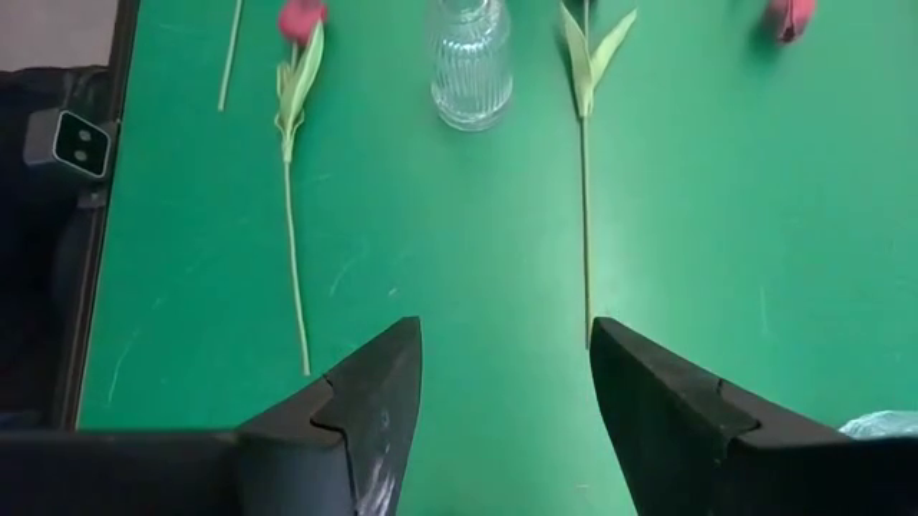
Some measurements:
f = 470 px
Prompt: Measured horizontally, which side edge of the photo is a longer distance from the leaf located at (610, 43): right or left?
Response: Left

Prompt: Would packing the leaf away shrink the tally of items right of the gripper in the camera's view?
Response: Yes

